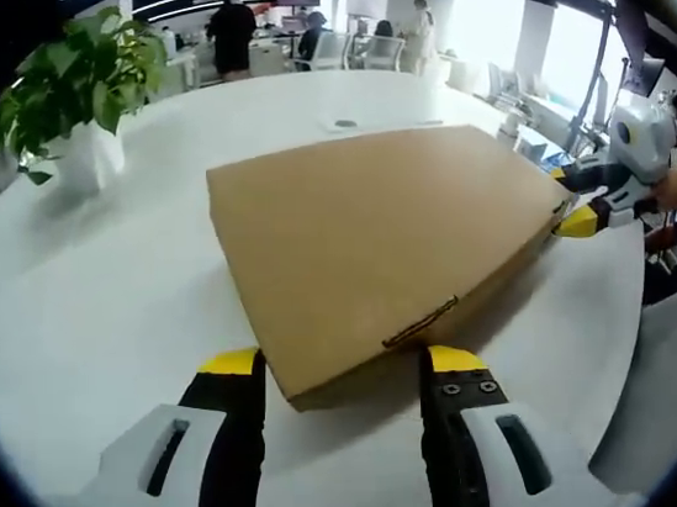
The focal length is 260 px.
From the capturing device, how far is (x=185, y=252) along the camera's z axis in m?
0.23

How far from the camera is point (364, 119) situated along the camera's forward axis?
0.47 meters

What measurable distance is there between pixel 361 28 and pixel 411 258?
389.1 cm

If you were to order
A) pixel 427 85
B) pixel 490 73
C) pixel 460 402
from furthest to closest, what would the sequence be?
pixel 490 73
pixel 427 85
pixel 460 402

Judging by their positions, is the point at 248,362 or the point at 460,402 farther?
the point at 248,362

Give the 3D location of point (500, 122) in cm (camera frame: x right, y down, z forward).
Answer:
(48.5, -38.2, 59.6)

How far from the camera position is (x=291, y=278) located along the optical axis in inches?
4.25

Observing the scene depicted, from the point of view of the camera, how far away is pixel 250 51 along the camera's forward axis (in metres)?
2.02

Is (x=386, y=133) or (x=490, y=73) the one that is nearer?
(x=386, y=133)

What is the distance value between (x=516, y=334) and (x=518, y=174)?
0.14 metres

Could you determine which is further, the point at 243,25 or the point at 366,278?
the point at 243,25

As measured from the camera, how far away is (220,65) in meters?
1.87

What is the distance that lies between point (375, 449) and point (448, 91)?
105.7cm

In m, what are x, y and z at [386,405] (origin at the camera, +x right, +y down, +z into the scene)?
(0.031, 0.102, 0.150)

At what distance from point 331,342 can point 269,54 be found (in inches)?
120.92

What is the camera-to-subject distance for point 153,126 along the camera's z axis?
463 millimetres

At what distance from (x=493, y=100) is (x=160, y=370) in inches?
126.63

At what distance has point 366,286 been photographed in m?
0.11

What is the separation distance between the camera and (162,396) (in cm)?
13.6

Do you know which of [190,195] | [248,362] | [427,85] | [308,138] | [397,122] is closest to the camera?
[248,362]

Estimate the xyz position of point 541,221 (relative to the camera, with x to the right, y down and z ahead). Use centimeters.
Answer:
(14.3, -2.0, 14.1)

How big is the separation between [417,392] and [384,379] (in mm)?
26

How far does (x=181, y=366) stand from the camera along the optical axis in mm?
154
